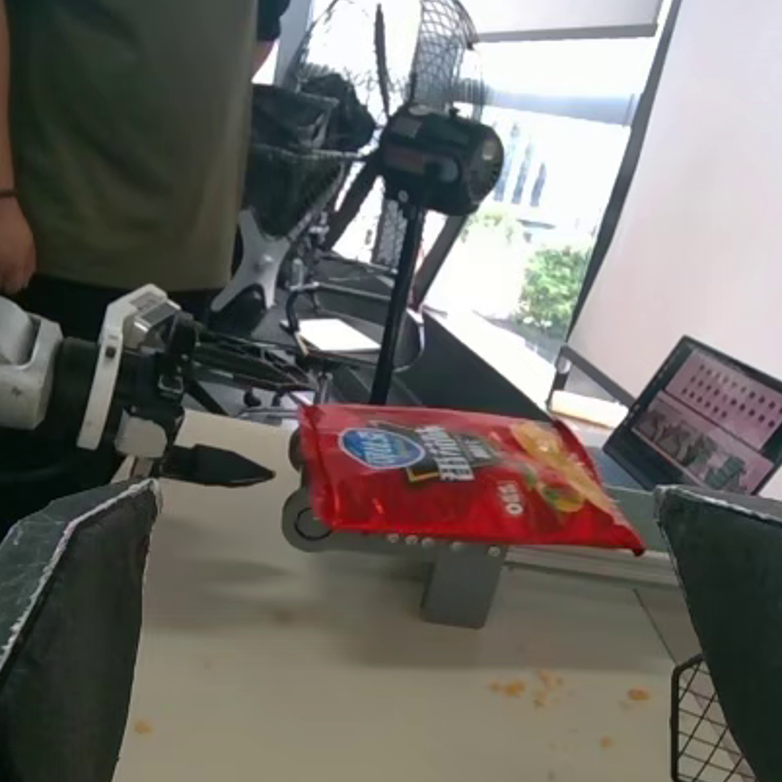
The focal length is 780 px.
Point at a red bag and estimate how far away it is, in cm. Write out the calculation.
Pixel: (391, 469)
Endpoints: (306, 464), (601, 486)
Size in pixels = sqrt((601 - 306)^2 + (486 - 464)^2) = 296 px
Actual size: about 18.6 cm
Distance from the camera = focal length * actual size / size in pixels = 780 * 18.6 / 296 = 49.0 cm
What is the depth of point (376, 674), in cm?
41.6
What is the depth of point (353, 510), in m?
0.424
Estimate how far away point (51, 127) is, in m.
0.888
